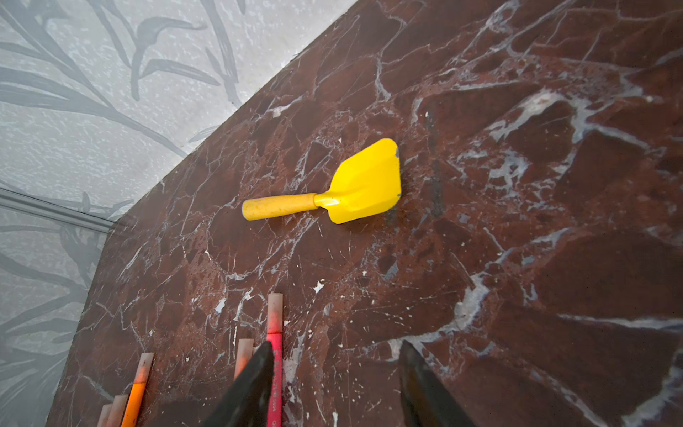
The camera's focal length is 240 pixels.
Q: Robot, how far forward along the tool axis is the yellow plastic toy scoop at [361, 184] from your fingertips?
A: roughly 16.8 centimeters
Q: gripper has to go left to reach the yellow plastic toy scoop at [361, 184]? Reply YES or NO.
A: NO
